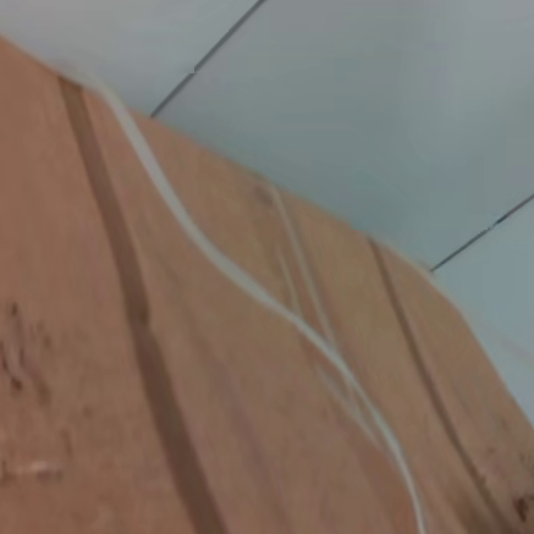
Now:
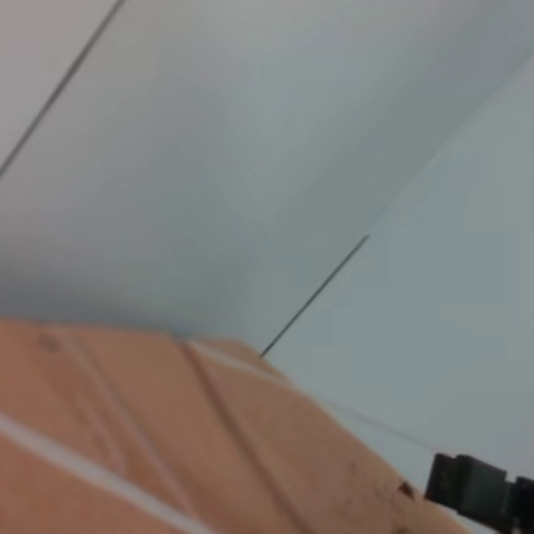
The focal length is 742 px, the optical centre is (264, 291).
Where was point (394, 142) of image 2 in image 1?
out of view
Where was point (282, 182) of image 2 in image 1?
[481, 107]
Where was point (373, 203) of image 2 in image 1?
out of view
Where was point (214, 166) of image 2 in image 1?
[417, 79]
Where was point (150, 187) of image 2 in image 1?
[349, 90]
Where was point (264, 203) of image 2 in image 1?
[457, 126]
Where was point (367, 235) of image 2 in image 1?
out of view
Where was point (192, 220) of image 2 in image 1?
[381, 132]
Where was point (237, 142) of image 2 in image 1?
[447, 57]
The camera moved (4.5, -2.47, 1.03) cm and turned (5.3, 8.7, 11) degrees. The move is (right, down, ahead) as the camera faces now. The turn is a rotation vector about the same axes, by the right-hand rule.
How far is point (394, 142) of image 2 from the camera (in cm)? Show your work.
Same point in image 1: out of view, so can't triangulate
Depth by eye ≈ 72.8 cm
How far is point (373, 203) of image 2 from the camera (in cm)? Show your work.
Same point in image 1: out of view, so can't triangulate
Depth by eye ≈ 76.2 cm
